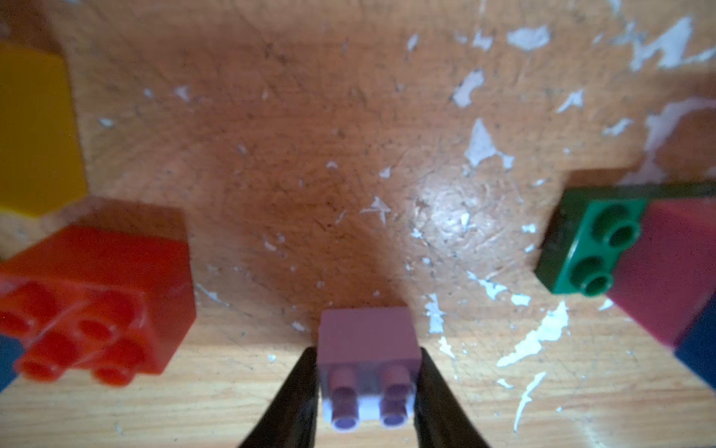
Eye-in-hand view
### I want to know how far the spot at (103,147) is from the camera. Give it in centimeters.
6.1

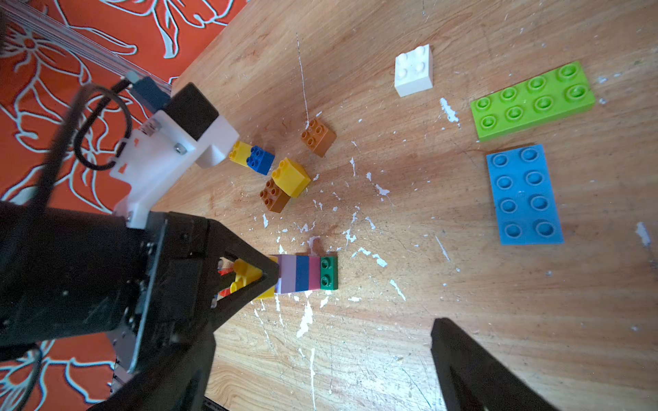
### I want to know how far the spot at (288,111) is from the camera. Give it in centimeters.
35.6

